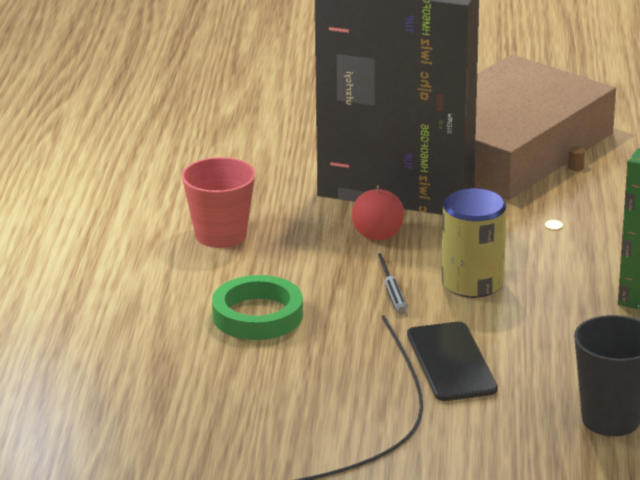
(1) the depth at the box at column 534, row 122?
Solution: 271 cm from the camera.
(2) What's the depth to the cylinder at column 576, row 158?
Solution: Estimated at 274 cm.
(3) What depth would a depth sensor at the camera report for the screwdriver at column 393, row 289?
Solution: It's roughly 246 cm from the lens.
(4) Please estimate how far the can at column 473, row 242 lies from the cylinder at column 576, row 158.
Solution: Just about 36 cm.
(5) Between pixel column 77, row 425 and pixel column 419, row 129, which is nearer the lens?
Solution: Pixel column 77, row 425 is in front.
